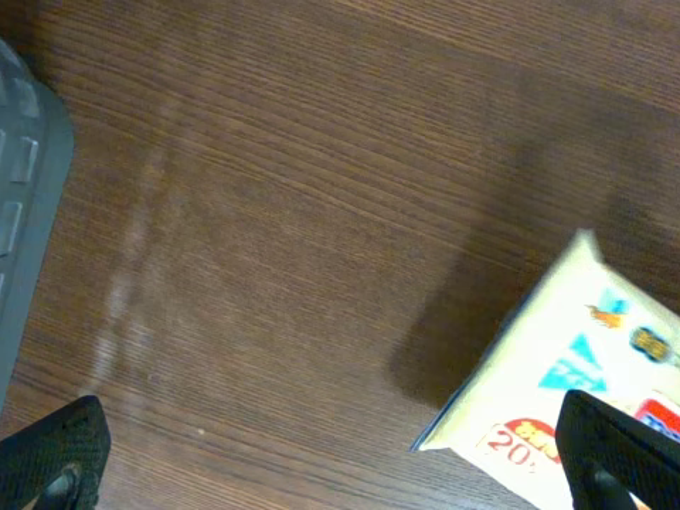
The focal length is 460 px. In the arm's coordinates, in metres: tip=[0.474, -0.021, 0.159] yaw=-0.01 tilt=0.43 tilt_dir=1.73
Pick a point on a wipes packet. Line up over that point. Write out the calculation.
Wipes packet: pixel (591, 339)
Spot straight below the gripper: (354, 306)
Gap right in the picture: about 0.114 m
Gap up in the picture: about -0.008 m
Picture right, in the arm's axes = (cos(yaw), sin(yaw)) = (cos(-0.01), sin(-0.01)) = (1.000, -0.010)
Picture up, in the arm's axes = (-sin(yaw), cos(yaw)) = (0.010, 1.000)
Move = gap right * picture right + gap up * picture up = 0.114 * (1.000, -0.010) + (-0.008) * (0.010, 1.000) = (0.114, -0.009) m
Goal = tip + move = (0.474, -0.021) + (0.114, -0.009) = (0.588, -0.030) m
Length of the move = sqrt(0.114^2 + (-0.009)^2) = 0.114 m
Lined up to begin with (within 0.02 m)? 0.114 >= 0.02, so no
